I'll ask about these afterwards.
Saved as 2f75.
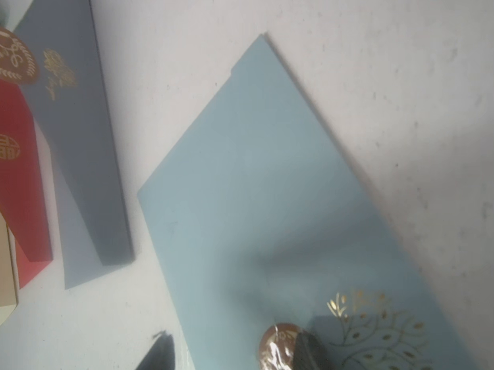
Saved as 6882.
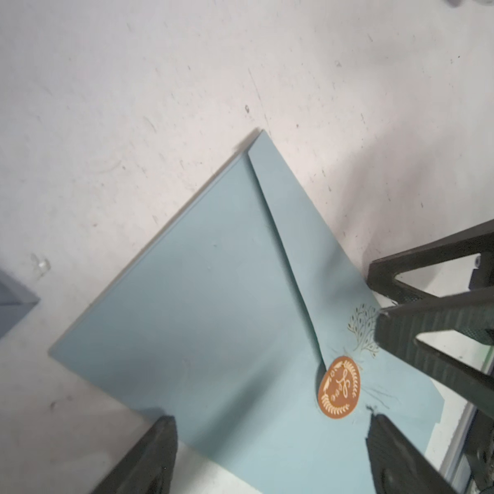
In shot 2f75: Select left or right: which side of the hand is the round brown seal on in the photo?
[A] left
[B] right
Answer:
[A]
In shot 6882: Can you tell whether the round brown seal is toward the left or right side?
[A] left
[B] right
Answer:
[B]
